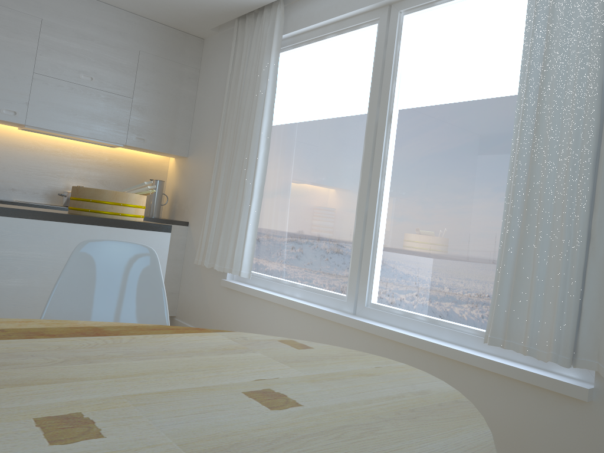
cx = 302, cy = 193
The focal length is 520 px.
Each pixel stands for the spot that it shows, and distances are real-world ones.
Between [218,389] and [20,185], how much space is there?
4.18m

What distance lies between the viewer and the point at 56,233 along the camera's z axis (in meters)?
2.35

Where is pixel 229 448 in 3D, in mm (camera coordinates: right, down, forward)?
(-93, 324, 664)

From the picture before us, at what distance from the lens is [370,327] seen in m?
2.86

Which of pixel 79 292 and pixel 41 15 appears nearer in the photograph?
pixel 79 292

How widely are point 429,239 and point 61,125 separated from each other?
122 inches

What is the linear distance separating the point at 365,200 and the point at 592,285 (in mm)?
1416

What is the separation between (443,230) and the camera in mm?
2755

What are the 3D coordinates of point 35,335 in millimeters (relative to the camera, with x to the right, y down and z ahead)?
(-555, 296, 1088)

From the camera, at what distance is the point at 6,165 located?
433 centimetres

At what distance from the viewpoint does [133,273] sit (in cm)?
176

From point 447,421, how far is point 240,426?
0.36 metres

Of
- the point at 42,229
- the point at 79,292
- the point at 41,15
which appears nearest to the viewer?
the point at 79,292

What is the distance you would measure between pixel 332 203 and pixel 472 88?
3.82 feet

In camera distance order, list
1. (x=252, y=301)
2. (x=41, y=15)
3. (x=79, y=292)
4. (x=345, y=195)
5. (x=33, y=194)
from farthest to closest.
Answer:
(x=33, y=194) > (x=41, y=15) > (x=252, y=301) > (x=345, y=195) > (x=79, y=292)

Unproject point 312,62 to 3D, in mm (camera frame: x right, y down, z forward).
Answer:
(76, -957, 3819)

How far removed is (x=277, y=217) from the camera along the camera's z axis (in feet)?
12.7

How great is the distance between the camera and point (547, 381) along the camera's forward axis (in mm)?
2110

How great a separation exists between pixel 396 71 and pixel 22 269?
2257 mm

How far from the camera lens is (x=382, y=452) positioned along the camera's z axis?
2.33 feet

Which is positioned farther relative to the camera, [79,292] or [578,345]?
[578,345]

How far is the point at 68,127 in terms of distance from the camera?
426 cm

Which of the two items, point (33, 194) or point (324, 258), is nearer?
point (324, 258)
